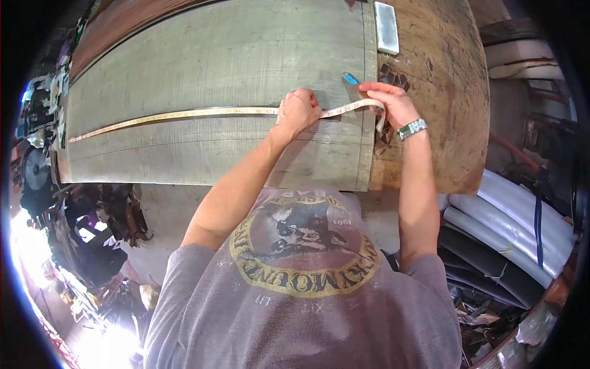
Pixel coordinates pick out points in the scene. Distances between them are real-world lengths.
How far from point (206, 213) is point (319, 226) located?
17.1cm

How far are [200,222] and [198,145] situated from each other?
0.284m

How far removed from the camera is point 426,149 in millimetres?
287

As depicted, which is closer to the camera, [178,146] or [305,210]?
[305,210]

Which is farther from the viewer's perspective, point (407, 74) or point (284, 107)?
point (407, 74)

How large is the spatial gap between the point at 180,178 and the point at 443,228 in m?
2.315

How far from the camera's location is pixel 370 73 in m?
0.383

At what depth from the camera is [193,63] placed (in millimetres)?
367

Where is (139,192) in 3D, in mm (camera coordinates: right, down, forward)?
(-1504, 8, 1336)

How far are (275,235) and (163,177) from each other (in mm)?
452

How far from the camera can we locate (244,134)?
44.3 centimetres

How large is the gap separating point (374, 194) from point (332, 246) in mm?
1394

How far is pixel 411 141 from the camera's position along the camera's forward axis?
0.304 m

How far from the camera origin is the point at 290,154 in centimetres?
46.0

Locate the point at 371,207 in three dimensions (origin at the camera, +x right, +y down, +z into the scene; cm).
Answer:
(62.6, 13.1, 151.6)

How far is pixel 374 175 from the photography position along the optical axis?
499 millimetres

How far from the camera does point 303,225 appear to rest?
0.287 m

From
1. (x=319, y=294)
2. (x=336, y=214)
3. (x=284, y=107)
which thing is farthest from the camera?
(x=284, y=107)

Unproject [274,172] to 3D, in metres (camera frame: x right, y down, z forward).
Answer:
(-0.057, -0.047, 0.474)

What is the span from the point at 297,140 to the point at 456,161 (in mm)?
557

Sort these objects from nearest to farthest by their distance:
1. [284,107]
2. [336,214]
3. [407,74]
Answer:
[336,214] → [284,107] → [407,74]

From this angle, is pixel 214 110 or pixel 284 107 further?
pixel 214 110

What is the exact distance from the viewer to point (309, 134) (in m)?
0.444
